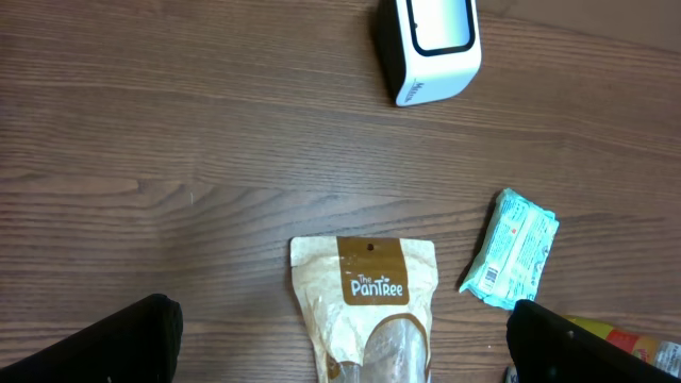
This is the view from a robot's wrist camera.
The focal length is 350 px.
Comparing the teal packet near [514, 248] and the surface at [18, 318], the more distant object is the teal packet near [514, 248].
Measured in 3D, the distance from the brown-and-cream pouch near [366, 293] to the white scanner near [428, 45] is 9.5 inches.
The brown-and-cream pouch near [366, 293] has a depth from the camera of 12.2 inches.
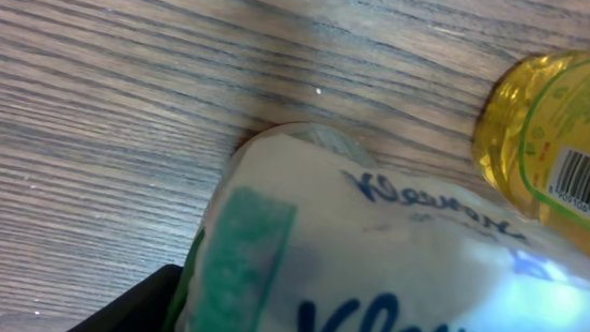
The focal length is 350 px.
Comparing the surface at [576, 211] and the surface at [449, 130], the more distant object is the surface at [449, 130].
Measured in 3D, the distance from the surface at [86, 27] to the surface at [576, 211] is 6.7 inches.
The surface at [86, 27] has a depth from the camera of 5.0 inches.
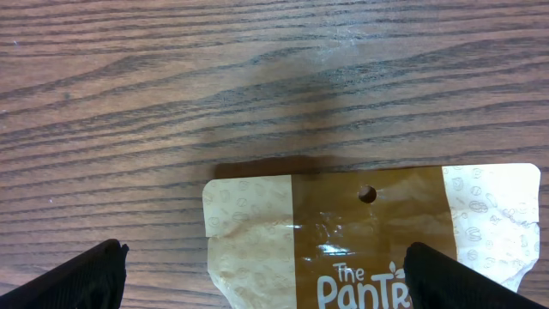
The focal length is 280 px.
Comparing the pouch near [370, 240] and the surface at [31, 136], the more distant object is the surface at [31, 136].
Measured in 3D, the distance from the surface at [148, 179] to the pouch near [370, 240] is 4.5 inches.
The surface at [69, 202] has a depth from the camera of 6.2 inches.
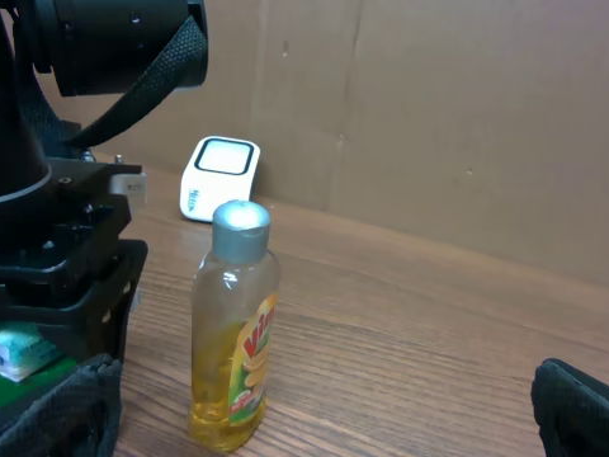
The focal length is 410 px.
Comparing the surface at [270, 97] and the yellow bottle near [236, 337], the more distant object is the surface at [270, 97].
Measured in 3D, the distance from the surface at [525, 111] to the yellow bottle near [236, 337] is 18.9 inches.
The surface at [525, 111] has a depth from the camera of 20.2 inches.
